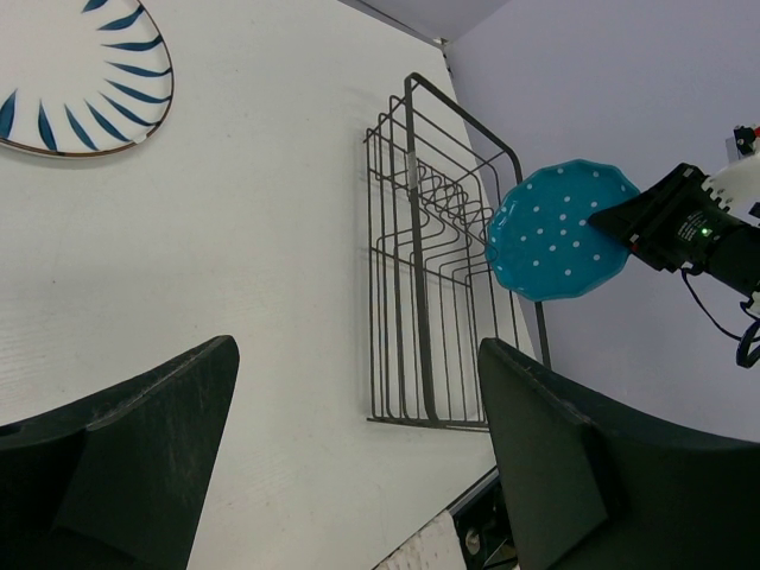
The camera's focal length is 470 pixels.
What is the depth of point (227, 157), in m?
0.455
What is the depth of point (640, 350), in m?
0.762
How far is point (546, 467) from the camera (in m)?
0.091
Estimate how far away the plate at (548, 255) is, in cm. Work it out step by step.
Actual size ≈ 17.6 cm
Edges: (548, 299), (572, 160)
Size in pixels = √((572 − 548)² + (299 − 160)²) = 141 px
Distance from the camera = focal length × actual size ÷ size in pixels = 470 × 17.6 ÷ 141 = 58.7 cm
